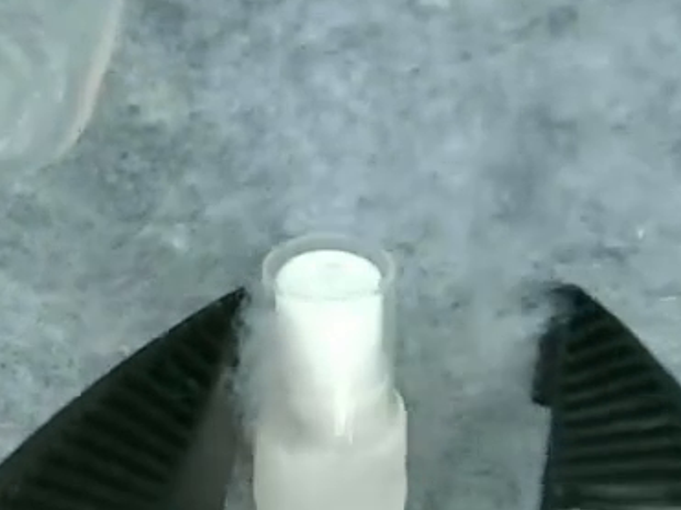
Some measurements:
- How far away does point (111, 68) sit from the point where this was shot? (Unit: centimeters) A rough figure will do.
- around 11 cm
- Give the depth of point (22, 171) relative to the camera. (Unit: centimeters) A rough figure will do.
- around 12 cm
- How far does point (454, 13) lie from the point of view of this shot? (Unit: centimeters) A rough figure will do.
- around 10 cm
- what is distance of point (590, 250) to the camera
(Unit: centimeters) A rough figure will do.
- around 12 cm
- camera to point (109, 10) distance pls
(Unit: centimeters) A rough figure will do.
- around 10 cm
- Tell me how far into the scene point (257, 222) sits, measured from the camera. (Unit: centimeters) A rough figure will do.
- around 12 cm
- Range to point (142, 180)? (Unit: centimeters) A rough figure will do.
- around 12 cm
